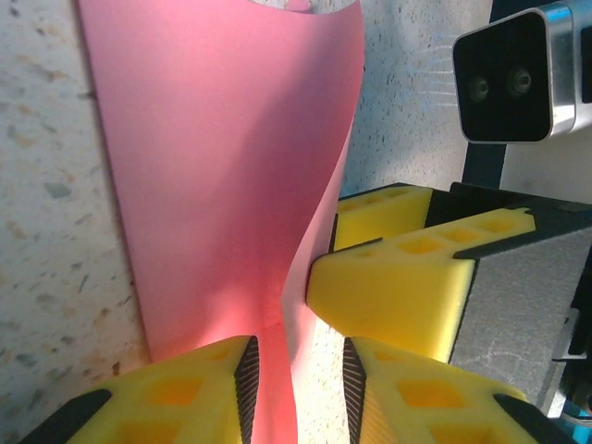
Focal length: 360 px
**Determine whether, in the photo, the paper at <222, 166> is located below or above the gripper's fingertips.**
above

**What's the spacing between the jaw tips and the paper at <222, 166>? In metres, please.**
~0.053 metres

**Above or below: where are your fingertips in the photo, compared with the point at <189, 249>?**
below

